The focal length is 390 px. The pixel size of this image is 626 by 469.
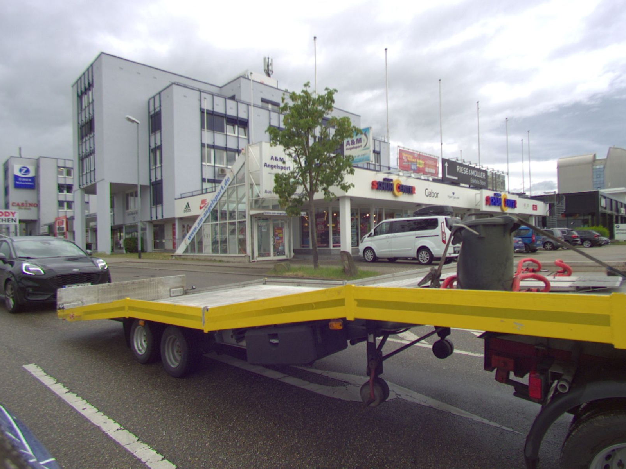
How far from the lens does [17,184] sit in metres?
70.9

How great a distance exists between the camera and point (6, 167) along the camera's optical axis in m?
74.4

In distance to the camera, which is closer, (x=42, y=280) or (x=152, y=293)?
(x=152, y=293)

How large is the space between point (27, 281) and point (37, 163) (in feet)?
265

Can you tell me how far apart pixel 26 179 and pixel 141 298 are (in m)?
81.7

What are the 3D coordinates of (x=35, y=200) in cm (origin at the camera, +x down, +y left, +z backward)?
(-604, 5067, -7307)

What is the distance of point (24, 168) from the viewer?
235 feet

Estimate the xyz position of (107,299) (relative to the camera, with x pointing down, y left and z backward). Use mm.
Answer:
(1037, 3384, -6552)

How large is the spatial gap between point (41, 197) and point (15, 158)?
8078mm

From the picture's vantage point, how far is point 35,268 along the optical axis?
25.7 feet

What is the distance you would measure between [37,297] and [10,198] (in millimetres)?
81091

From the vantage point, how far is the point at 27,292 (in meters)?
7.65

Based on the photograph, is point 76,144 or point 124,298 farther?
point 76,144

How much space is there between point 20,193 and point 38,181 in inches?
149

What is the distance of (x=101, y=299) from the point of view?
256 inches

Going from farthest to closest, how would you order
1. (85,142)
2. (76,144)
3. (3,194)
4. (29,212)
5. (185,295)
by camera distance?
1. (3,194)
2. (29,212)
3. (76,144)
4. (85,142)
5. (185,295)

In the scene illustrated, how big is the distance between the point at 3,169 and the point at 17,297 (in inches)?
3533

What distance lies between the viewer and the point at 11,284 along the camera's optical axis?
307 inches

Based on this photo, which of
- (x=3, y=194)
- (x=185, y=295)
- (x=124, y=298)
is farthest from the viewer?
(x=3, y=194)

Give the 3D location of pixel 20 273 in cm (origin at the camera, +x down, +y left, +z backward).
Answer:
(73, 562, -770)

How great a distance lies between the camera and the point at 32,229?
76.7 meters

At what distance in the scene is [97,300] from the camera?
6.47 metres

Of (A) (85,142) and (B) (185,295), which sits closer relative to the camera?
(B) (185,295)
